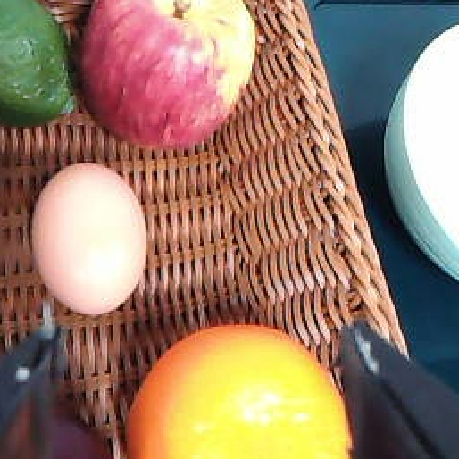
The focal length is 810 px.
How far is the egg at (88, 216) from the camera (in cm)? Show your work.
True span: about 5.7 cm
Endpoints: (88, 163), (88, 313)
Span in pixels = 313 - 163 = 150 px
Distance = focal length * true span / span in pixels = 810 * 5.7 / 150 = 30.8 cm
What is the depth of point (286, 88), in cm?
35.0
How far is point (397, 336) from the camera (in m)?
0.305
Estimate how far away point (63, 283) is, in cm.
29.6
